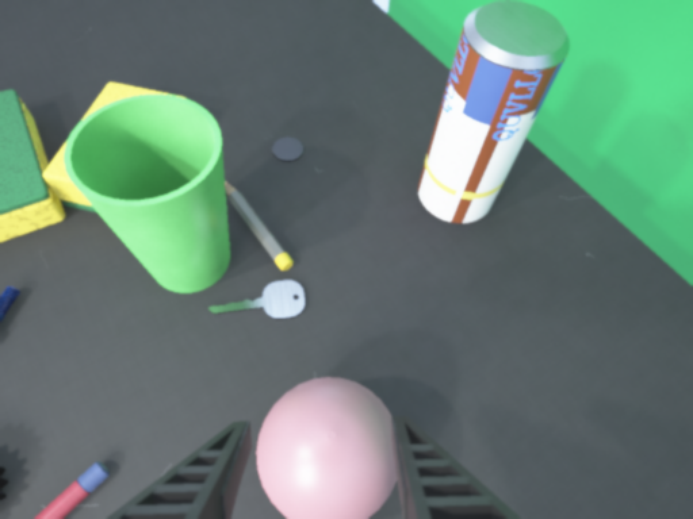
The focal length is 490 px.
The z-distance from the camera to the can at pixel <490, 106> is 254 mm.
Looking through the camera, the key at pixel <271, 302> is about 303 mm away.
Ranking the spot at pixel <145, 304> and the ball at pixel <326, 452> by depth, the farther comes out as the spot at pixel <145, 304>.
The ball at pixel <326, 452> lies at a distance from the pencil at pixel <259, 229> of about 165 mm.
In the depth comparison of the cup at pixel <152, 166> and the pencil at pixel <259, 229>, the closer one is the cup.
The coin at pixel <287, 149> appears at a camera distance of 370 mm.
